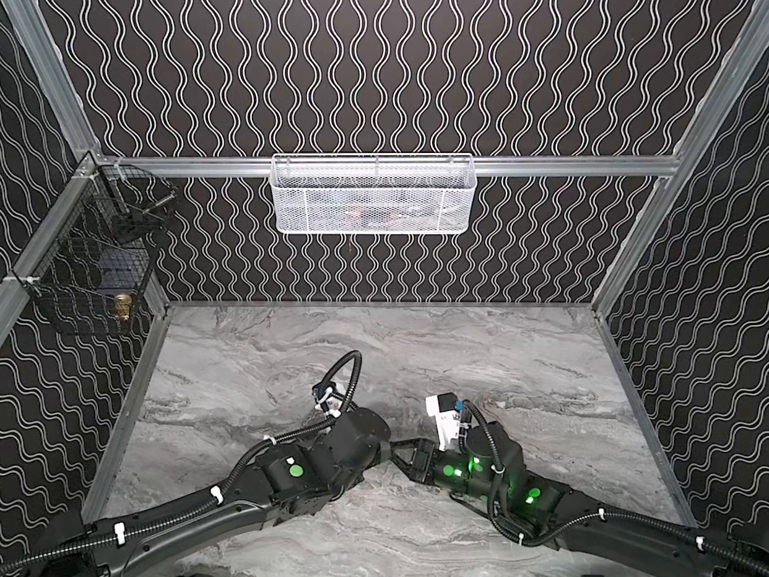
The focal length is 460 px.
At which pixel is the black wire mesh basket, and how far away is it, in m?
(92, 275), 0.948 m
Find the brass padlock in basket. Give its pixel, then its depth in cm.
(122, 301), 82.1 cm
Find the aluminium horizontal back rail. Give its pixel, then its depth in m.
(106, 166), 0.927 m
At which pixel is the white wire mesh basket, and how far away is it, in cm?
(412, 199), 96.2 cm
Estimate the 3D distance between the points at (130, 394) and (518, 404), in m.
0.905
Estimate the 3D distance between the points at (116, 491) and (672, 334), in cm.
118.0
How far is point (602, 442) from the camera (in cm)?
97.7
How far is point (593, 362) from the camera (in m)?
1.114
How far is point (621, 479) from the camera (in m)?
0.922
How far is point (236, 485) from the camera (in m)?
0.505
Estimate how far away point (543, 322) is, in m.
1.189
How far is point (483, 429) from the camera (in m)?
0.579
